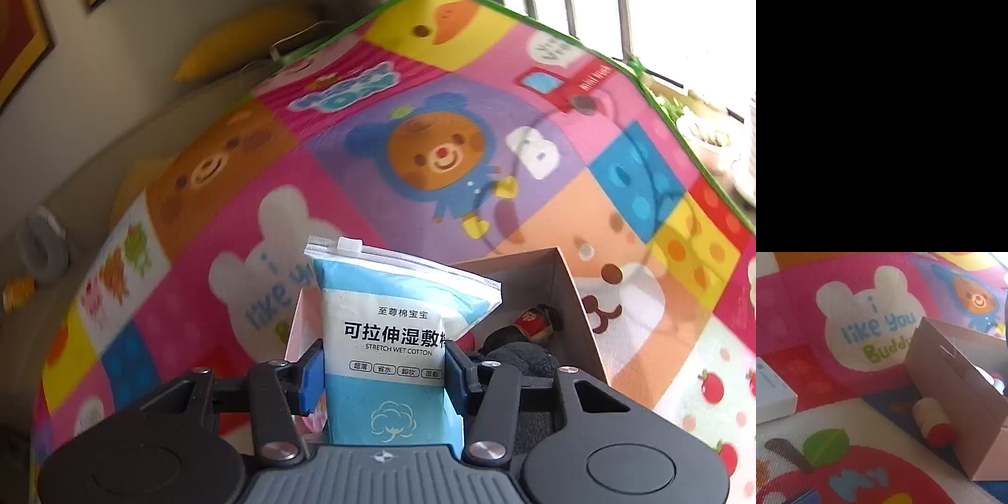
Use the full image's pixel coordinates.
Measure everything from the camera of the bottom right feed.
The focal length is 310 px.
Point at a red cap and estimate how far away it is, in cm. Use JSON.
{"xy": [941, 435], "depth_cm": 25.2}
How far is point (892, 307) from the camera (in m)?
0.383
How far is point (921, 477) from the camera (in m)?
0.219
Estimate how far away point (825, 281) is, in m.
0.339
